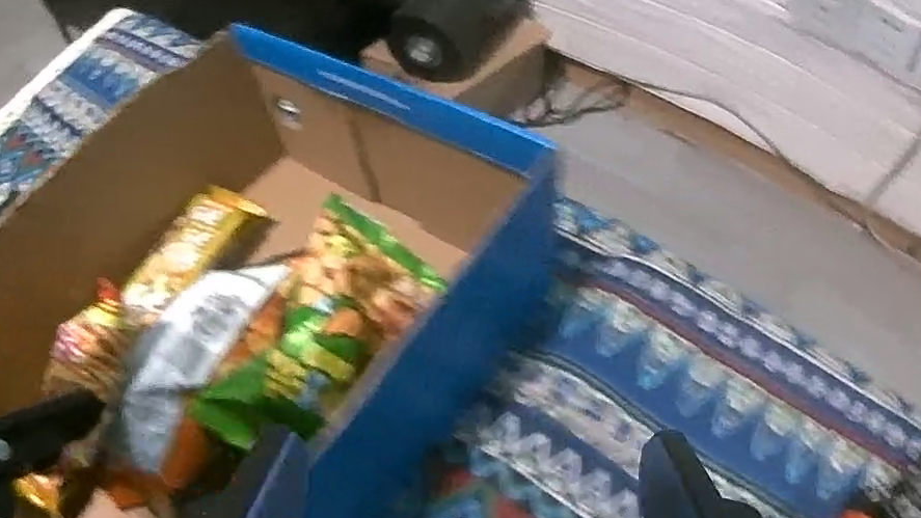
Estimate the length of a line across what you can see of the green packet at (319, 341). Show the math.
Actual size: about 12.8 cm
Endpoints: (249, 447), (392, 233)
Size in the image = sqrt((392 - 249)^2 + (447 - 233)^2) = 257 px
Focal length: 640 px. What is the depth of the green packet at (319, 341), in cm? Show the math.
Depth = focal length * actual size / size in the image = 640 * 12.8 / 257 = 31.9 cm
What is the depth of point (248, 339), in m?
0.307
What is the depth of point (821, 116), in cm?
75.6
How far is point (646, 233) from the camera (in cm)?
84.6
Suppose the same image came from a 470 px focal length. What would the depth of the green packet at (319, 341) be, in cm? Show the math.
Depth = focal length * actual size / size in the image = 470 * 12.8 / 257 = 23.4 cm
